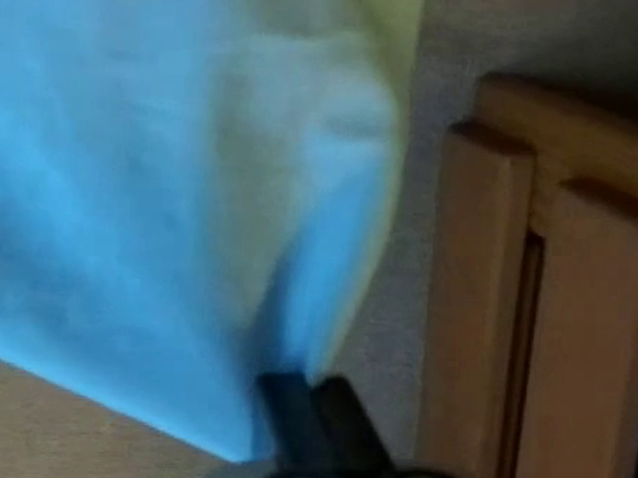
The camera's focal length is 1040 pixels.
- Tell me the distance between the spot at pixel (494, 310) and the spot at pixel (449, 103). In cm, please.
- Best guess: 22.8 cm.
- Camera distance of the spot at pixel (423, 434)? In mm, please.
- Maybe 1267 mm.
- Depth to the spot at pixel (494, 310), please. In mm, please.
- Looks like 1100 mm.
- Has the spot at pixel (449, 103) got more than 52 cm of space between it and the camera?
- yes
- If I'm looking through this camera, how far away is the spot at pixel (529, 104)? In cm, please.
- Roughly 109.0 cm from the viewpoint.
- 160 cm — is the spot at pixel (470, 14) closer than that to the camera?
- yes
